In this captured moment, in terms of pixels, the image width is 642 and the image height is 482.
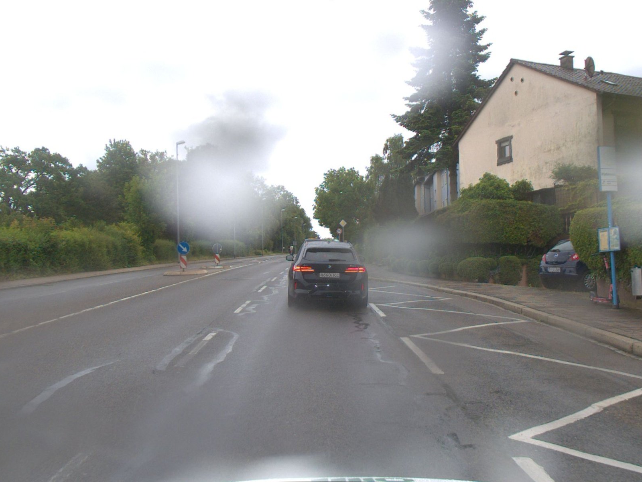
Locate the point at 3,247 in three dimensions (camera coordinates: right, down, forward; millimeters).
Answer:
(-14063, 279, 28900)

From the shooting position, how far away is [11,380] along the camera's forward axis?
724cm

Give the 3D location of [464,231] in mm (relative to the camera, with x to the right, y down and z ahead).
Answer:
(5428, -352, 24468)

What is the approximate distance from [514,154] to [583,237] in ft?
52.3

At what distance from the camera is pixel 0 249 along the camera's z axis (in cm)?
2818

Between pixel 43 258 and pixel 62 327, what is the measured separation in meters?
23.4

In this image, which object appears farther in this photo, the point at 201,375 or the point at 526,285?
the point at 526,285

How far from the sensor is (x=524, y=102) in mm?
29891

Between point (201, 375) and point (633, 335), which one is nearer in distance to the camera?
point (201, 375)

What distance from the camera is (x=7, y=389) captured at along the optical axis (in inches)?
265

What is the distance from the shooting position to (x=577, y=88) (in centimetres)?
2684

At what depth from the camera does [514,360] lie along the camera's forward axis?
8.49m

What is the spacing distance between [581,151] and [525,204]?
14.5ft

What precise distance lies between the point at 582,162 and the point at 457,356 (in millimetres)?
20067

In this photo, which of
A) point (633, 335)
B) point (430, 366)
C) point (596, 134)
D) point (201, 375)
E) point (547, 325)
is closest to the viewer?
point (201, 375)

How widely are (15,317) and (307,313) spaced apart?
19.5 feet

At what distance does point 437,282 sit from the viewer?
23.0 meters

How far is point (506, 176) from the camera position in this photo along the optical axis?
30898 mm

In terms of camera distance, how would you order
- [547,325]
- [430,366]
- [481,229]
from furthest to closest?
[481,229], [547,325], [430,366]

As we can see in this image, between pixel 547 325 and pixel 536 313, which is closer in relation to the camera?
pixel 547 325

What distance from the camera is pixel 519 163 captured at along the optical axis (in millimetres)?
30168

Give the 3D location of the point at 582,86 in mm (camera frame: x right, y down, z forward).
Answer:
(10790, -6072, 26589)

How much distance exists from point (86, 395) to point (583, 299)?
12.2m
